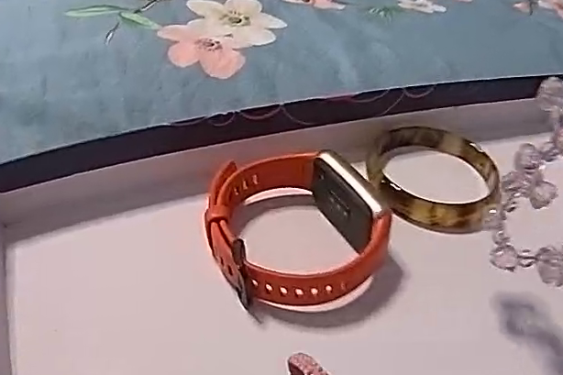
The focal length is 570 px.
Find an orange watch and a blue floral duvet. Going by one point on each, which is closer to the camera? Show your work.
Orange watch: at (347, 202), depth ≈ 21.3 cm
Blue floral duvet: at (42, 49), depth ≈ 39.6 cm
Depths: 21.3 < 39.6
Closer: orange watch
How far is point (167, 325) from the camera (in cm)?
18.7
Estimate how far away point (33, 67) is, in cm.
38.3
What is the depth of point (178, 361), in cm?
17.8
